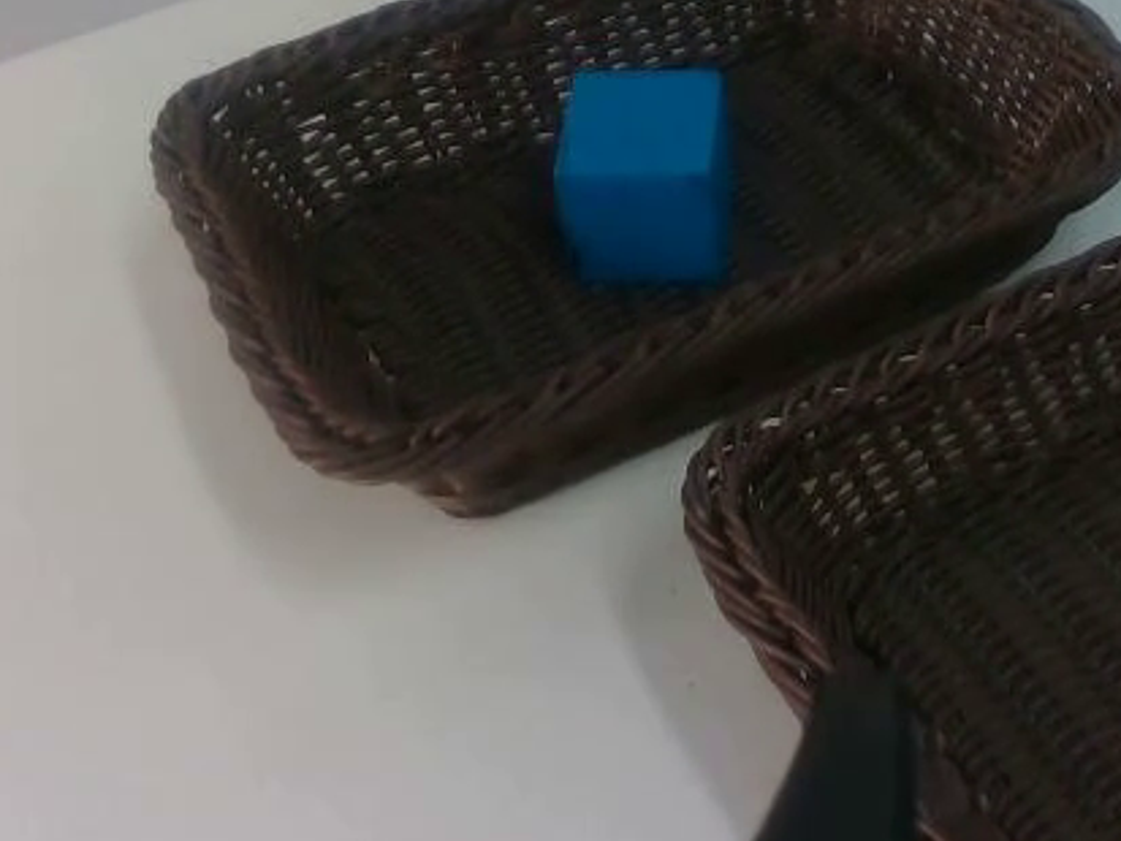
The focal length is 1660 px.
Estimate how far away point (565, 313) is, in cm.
54.8
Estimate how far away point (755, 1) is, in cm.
62.5
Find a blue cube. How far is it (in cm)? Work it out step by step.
Position in the image: (644, 166)
Edges: (641, 71), (641, 280)
Apparent size = 280 - 71 = 209 px
Physical size ≈ 6.8 cm
Distance = focal length · physical size / apparent size = 1660 · 6.8 / 209 = 54.0 cm
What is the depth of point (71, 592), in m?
0.501
